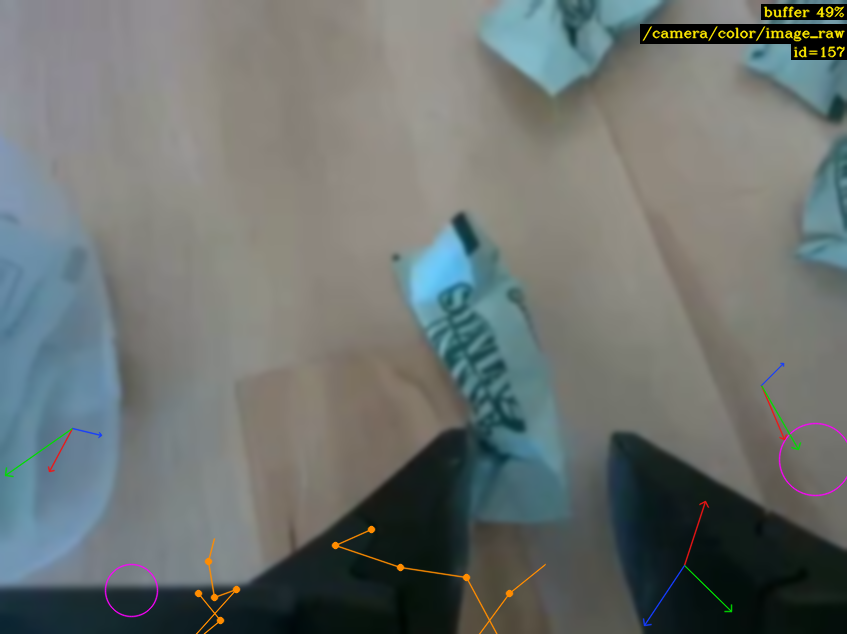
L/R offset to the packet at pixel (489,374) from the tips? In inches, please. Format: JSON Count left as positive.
{"left_in": 0.4}
